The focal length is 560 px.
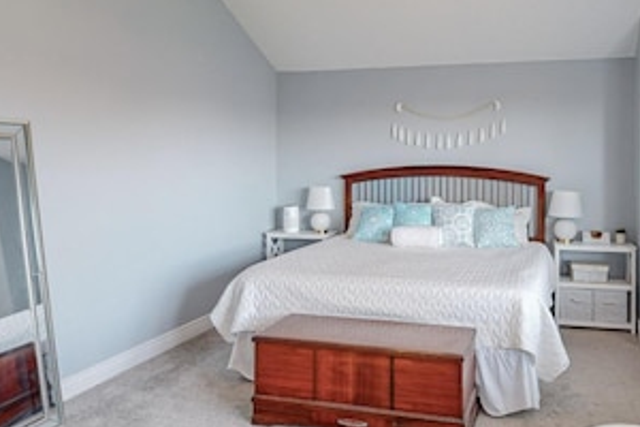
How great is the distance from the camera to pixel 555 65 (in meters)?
4.84

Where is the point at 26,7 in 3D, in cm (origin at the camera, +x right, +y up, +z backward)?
(-167, 122, -342)

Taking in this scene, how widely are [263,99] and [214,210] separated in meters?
1.35

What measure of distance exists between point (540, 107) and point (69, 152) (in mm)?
3877

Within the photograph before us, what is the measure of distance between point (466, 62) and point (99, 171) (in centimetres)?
332

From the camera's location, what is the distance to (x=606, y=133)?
4.72 m

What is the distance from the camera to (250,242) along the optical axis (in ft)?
18.5

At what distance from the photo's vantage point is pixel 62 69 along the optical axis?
3648 millimetres

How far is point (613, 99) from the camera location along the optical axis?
15.3ft

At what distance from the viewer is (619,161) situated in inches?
185

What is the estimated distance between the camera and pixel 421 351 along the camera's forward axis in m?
2.85

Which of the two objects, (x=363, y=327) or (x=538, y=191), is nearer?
(x=363, y=327)

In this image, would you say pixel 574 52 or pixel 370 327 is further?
pixel 574 52

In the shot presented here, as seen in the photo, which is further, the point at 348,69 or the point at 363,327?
the point at 348,69

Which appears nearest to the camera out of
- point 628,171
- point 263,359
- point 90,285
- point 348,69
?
point 263,359

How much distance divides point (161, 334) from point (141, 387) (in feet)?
2.14

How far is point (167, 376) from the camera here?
405cm

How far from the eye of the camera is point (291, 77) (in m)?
5.90

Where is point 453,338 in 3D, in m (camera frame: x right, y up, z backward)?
(0.74, -0.66, -3.01)

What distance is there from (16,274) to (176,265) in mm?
1372

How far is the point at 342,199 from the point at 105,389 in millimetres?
2793

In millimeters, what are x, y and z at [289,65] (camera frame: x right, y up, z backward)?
(-282, 1563, -5756)

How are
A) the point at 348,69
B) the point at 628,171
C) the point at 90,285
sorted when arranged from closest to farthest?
the point at 90,285 → the point at 628,171 → the point at 348,69
